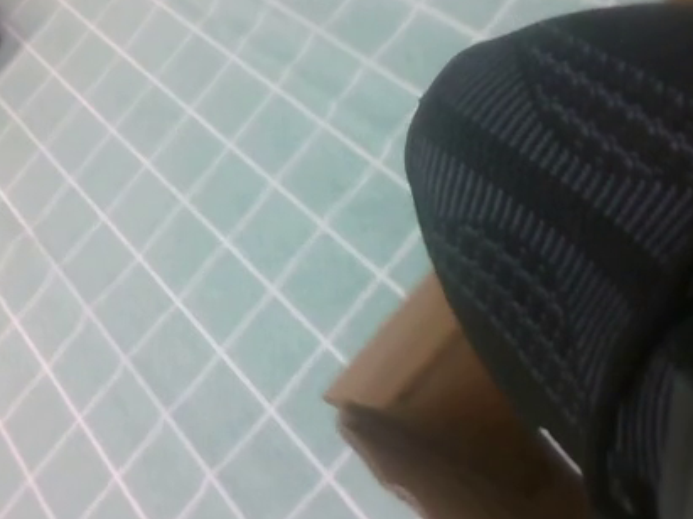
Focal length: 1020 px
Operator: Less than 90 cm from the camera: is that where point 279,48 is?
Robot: yes
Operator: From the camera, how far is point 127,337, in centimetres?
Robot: ~58.3 cm
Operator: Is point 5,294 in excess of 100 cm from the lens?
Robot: no
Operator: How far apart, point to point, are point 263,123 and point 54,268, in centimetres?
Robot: ~16.8 cm
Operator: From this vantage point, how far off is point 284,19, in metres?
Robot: ~0.627 m
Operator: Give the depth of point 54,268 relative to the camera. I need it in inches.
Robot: ~25.6 in
